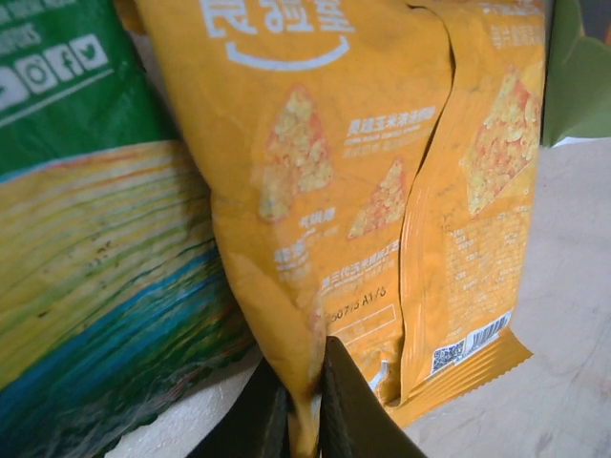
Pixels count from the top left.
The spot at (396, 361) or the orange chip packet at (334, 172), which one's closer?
The orange chip packet at (334, 172).
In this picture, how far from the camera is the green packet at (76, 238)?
Around 6 centimetres.
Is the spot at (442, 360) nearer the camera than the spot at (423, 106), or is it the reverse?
The spot at (423, 106).
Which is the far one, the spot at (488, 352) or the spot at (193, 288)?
The spot at (488, 352).
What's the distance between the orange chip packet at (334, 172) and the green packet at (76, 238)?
Around 5 centimetres.
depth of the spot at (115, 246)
Around 7 centimetres.
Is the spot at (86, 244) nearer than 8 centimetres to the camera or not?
Yes.
